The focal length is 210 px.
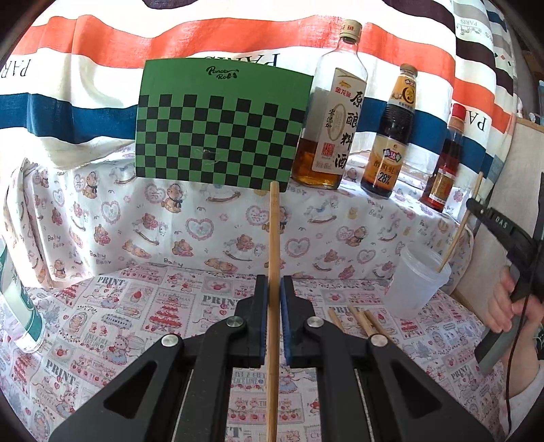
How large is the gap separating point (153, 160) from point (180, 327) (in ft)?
0.620

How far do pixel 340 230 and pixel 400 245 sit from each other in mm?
141

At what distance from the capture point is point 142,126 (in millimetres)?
169

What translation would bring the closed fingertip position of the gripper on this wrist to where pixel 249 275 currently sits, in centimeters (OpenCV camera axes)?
(-3.2, 3.9, 18.3)

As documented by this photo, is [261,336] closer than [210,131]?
Yes

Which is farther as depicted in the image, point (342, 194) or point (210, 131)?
point (342, 194)

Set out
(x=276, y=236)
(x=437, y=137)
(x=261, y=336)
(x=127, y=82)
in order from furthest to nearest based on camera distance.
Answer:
(x=437, y=137), (x=127, y=82), (x=276, y=236), (x=261, y=336)

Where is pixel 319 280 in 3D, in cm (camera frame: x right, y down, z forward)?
(8.2, 8.8, 33.5)

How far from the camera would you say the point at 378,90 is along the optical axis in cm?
26.7

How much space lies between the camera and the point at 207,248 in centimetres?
27.0

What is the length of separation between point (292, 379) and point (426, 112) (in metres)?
0.433

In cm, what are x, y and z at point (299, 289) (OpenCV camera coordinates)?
(4.4, 9.5, 30.7)

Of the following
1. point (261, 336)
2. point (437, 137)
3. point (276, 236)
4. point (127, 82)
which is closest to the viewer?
point (261, 336)

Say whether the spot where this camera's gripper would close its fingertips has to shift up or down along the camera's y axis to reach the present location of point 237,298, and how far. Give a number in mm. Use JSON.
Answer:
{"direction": "down", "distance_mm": 61}

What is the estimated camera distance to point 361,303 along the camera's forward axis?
29.9cm

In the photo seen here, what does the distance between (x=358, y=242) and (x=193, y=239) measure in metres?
0.245

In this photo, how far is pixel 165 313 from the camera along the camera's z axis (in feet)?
0.708

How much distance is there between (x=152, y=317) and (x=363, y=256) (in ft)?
1.081

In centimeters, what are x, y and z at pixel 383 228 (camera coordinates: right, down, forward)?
(17.9, 0.1, 29.9)

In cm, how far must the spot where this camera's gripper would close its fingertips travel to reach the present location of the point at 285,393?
13.5

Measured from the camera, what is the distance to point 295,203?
0.858 feet

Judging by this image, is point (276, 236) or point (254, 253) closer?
point (276, 236)

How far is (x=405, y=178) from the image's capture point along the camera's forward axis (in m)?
0.407

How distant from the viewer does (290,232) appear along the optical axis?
27.8 centimetres

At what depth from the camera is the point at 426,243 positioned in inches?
13.10

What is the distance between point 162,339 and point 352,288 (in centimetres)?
32.7

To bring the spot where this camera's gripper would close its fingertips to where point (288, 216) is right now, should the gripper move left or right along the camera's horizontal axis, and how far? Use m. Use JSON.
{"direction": "right", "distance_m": 0.023}
